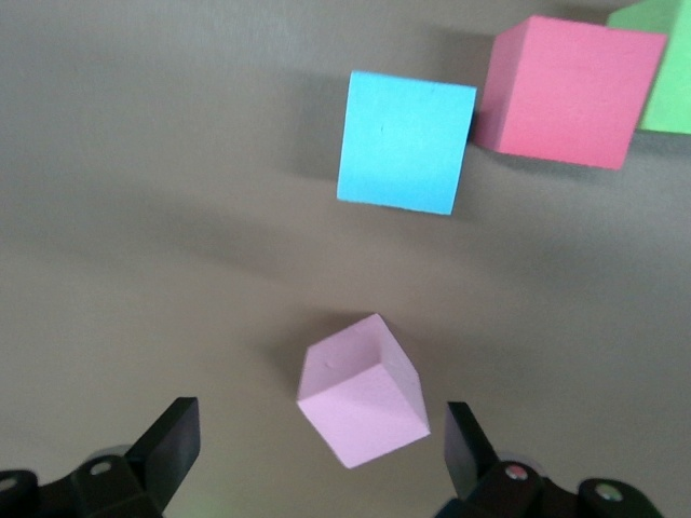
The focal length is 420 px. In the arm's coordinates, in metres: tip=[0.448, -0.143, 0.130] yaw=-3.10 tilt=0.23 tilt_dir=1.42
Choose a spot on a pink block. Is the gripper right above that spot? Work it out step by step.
Pink block: pixel (358, 394)
Where the gripper would land: (342, 291)
Offset right in the picture ≈ 0.013 m
Offset up in the picture ≈ -0.036 m
Picture right, in the arm's axes = (cos(yaw), sin(yaw)) = (cos(-3.10), sin(-3.10)) = (-0.999, -0.042)
Picture up, in the arm's axes = (-sin(yaw), cos(yaw)) = (0.042, -0.999)
Move = offset right × picture right + offset up × picture up = 0.013 × (-0.999, -0.042) + (-0.036) × (0.042, -0.999) = (-0.014, 0.035) m
Target = tip + move = (0.448, -0.143) + (-0.014, 0.035) = (0.434, -0.108) m
Distance to move = √((-0.014)² + 0.035²) = 0.038 m
Lined up (within 0.02 m)? 0.038 ≥ 0.02, so no
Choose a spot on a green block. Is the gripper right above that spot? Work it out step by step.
Green block: pixel (667, 108)
Where the gripper would land: (342, 291)
Offset right in the picture ≈ 0.157 m
Offset up in the picture ≈ 0.117 m
Picture right, in the arm's axes = (cos(yaw), sin(yaw)) = (cos(-3.10), sin(-3.10)) = (-0.999, -0.042)
Picture up, in the arm's axes = (-sin(yaw), cos(yaw)) = (0.042, -0.999)
Move = offset right × picture right + offset up × picture up = 0.157 × (-0.999, -0.042) + 0.117 × (0.042, -0.999) = (-0.152, -0.123) m
Target = tip + move = (0.448, -0.143) + (-0.152, -0.123) = (0.296, -0.266) m
Distance to move = √((-0.152)² + (-0.123)²) = 0.196 m
Lined up (within 0.02 m)? 0.196 ≥ 0.02, so no
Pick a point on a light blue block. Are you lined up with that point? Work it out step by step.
Light blue block: pixel (406, 124)
Where the gripper would land: (342, 291)
Offset right in the picture ≈ 0.036 m
Offset up in the picture ≈ 0.112 m
Picture right, in the arm's axes = (cos(yaw), sin(yaw)) = (cos(-3.10), sin(-3.10)) = (-0.999, -0.042)
Picture up, in the arm's axes = (-sin(yaw), cos(yaw)) = (0.042, -0.999)
Move = offset right × picture right + offset up × picture up = 0.036 × (-0.999, -0.042) + 0.112 × (0.042, -0.999) = (-0.031, -0.113) m
Target = tip + move = (0.448, -0.143) + (-0.031, -0.113) = (0.417, -0.256) m
Distance to move = √((-0.031)² + (-0.113)²) = 0.117 m
Lined up (within 0.02 m)? 0.117 ≥ 0.02, so no
